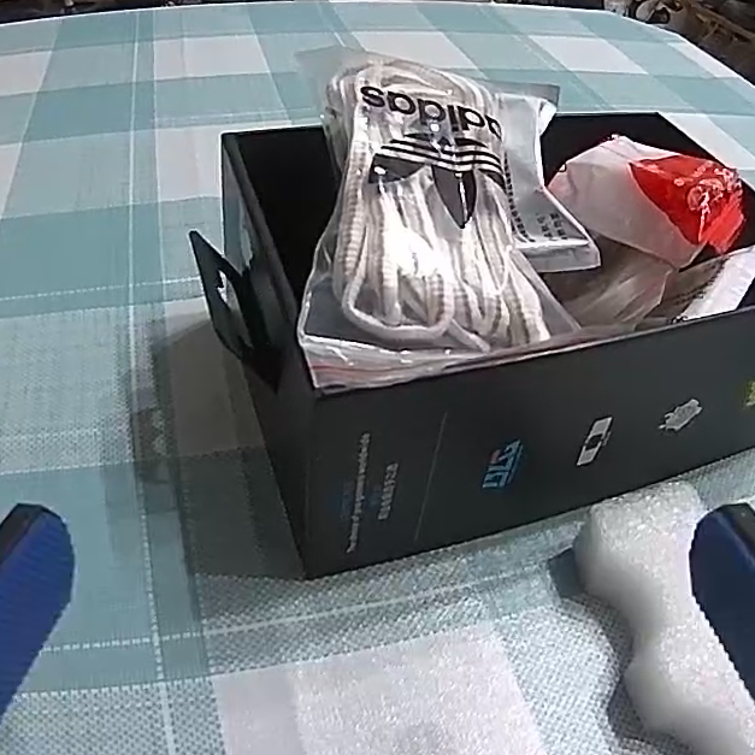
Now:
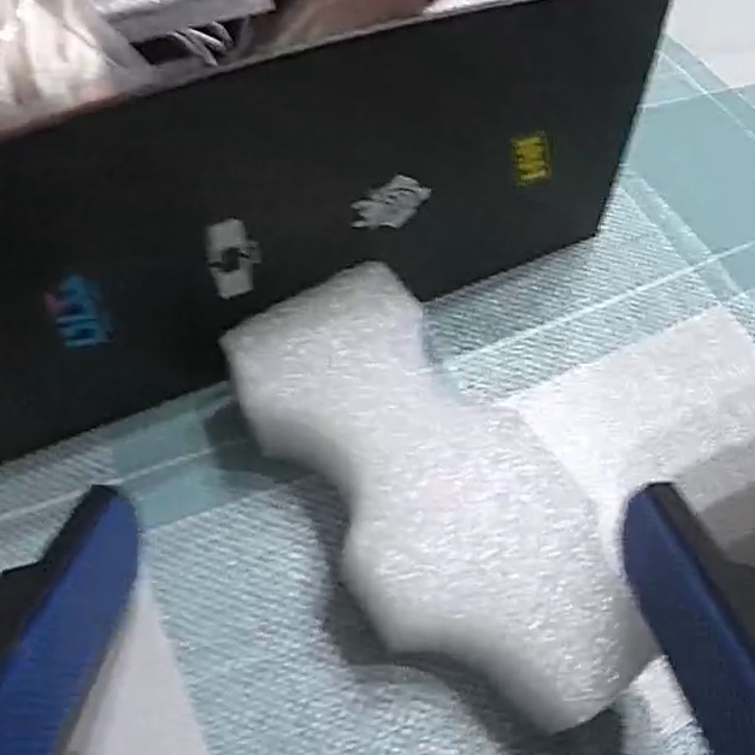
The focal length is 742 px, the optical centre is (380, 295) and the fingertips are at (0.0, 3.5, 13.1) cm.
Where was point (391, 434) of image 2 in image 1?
[678, 591]
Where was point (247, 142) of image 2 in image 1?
[634, 373]
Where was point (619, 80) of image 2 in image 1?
out of view
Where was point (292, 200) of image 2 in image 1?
[636, 409]
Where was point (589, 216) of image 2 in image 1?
out of view
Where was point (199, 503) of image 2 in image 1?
[535, 615]
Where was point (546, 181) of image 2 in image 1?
out of view
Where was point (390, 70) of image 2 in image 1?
[709, 341]
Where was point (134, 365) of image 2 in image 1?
[496, 503]
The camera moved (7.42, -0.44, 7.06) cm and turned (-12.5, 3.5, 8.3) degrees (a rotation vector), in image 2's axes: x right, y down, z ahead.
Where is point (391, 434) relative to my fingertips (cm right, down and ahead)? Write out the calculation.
Same point in image 1: (678, 591)
Lens distortion: too large to triangulate
Depth: about 12.5 cm
Right of the camera = (x - centre x) * depth / focal length = (391 - 380) * 12.5 / 742 = 0.2 cm
Down from the camera = (y - centre y) * depth / focal length = (434 - 295) * 12.5 / 742 = 2.3 cm
From the fingertips = (right, down, depth) - fingertips = (0.2, 2.3, 12.5) - (0.0, 3.5, 13.1) = (0.2, -1.2, -0.6) cm
Between the fingers? maybe
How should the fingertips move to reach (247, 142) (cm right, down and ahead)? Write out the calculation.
Same point in image 1: (634, 373)
Lens distortion: small
Corrected for the turn = (634, 373) rotated by (12.5, -3.5, -8.3) degrees = (582, 177)
Disparity in x = 582 - 247 = 335 px
Pixels from centre = 582 - 380 = 202 px
Depth = (focal length * move right - pixels from centre * move ahead) / disparity = (742 * 7.42 - 202 * 7.06) / 335 = (5505.64 - 1426.12) / 335 = 4079.52 / 335 = 12.2 cm
Right of the camera = (x - centre x) * depth / focal length = (247 - 380) * 12.2 / 742 = -2.2 cm
Down from the camera = (y - centre y) * depth / focal length = (142 - 295) * 12.2 / 742 = -2.5 cm
From the fingertips = (right, down, depth) - fingertips = (-2.2, -2.5, 12.2) - (0.0, 3.5, 13.1) = (-2.2, -6.0, -0.9) cm
Between the fingers? no
